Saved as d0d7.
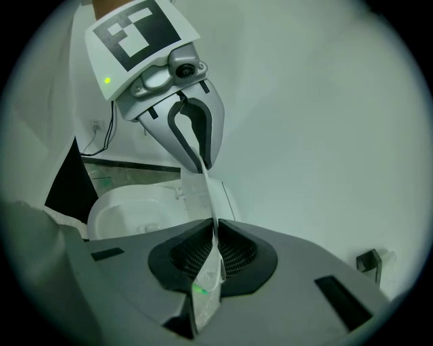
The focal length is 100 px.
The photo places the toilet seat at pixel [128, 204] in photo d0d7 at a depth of 34.3 cm.
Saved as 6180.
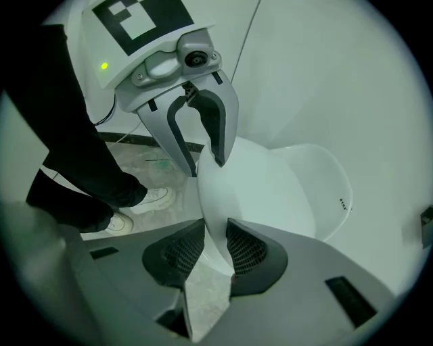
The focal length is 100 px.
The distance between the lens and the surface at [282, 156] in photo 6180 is 39.6 cm.
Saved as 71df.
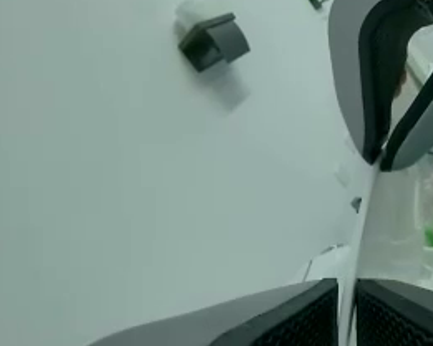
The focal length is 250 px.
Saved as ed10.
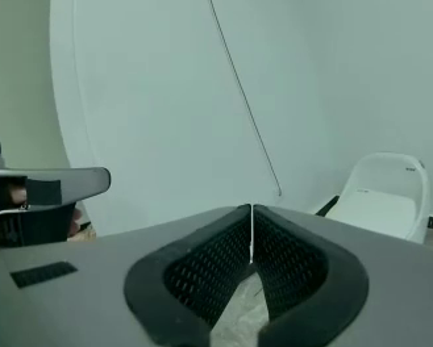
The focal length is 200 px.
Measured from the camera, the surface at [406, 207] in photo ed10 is 67.5 cm away.
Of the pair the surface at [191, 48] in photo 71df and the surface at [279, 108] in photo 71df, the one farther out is the surface at [279, 108] in photo 71df.
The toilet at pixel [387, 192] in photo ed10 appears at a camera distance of 81.2 cm.
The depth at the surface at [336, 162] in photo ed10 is 140.4 cm.
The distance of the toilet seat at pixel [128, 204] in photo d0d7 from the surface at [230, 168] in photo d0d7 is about 67.1 cm.
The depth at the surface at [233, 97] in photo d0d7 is 51.5 cm.
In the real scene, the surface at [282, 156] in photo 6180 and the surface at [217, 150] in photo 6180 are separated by 39.3 cm, point to point.
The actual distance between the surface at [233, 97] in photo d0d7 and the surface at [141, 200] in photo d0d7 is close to 71.3 cm.
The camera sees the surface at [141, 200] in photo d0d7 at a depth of 37.7 cm.
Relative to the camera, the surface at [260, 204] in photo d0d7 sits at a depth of 57.7 cm.
